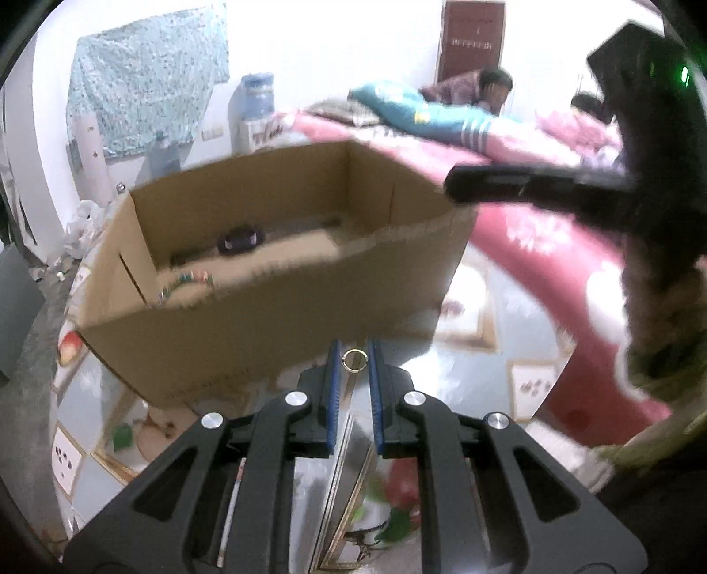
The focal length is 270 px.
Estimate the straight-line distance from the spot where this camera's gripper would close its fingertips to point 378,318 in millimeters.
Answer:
92

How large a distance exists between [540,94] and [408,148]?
2.266m

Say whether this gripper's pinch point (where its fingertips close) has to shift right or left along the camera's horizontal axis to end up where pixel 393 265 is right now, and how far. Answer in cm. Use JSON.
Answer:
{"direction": "right", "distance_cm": 2.6}

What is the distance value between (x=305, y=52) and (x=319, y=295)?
2.345 meters

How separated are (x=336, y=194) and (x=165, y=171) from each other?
194.4cm

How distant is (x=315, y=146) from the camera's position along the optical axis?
30.7cm

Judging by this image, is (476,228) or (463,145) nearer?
(476,228)

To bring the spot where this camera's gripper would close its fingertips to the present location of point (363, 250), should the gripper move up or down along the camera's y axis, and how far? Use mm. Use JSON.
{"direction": "up", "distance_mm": 52}

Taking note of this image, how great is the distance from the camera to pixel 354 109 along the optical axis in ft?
2.404

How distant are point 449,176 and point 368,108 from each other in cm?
84.2

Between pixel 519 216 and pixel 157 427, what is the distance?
515 millimetres

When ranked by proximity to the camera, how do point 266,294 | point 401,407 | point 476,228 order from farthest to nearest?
point 476,228
point 266,294
point 401,407

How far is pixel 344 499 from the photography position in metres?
0.135

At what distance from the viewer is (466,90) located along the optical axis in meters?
1.232

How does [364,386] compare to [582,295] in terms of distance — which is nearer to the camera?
[364,386]

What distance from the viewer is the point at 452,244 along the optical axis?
8.07 inches

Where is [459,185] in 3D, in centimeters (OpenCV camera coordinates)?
(4.7, -4.3, 11.1)

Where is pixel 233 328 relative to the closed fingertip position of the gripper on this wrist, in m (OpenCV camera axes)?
(-0.071, -0.007, 0.014)

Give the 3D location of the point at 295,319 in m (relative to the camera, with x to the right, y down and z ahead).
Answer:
(-0.038, 0.025, 0.167)

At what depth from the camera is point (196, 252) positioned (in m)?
0.298

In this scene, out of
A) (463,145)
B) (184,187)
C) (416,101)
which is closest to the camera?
(184,187)

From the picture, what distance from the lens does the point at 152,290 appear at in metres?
0.236

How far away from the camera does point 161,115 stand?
1299mm

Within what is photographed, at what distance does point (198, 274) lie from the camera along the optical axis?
27.1 cm

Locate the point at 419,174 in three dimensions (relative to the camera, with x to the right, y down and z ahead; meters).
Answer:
(0.061, -0.101, 0.239)

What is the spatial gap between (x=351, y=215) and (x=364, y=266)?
0.227 meters

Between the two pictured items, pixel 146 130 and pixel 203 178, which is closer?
pixel 203 178
